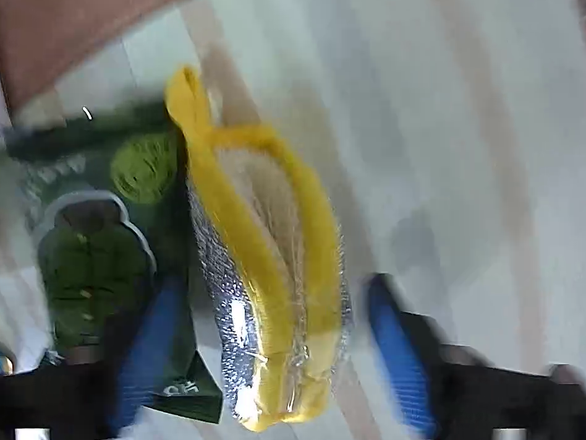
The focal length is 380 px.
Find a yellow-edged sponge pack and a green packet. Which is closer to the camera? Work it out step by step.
Yellow-edged sponge pack: pixel (266, 257), depth: about 9.5 cm
Green packet: pixel (99, 244), depth: about 11.7 cm
Comparison: 9.5 < 11.7
Closer to the camera: yellow-edged sponge pack
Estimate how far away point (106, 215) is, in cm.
11.7
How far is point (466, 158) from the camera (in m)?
0.12
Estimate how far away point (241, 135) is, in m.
0.11
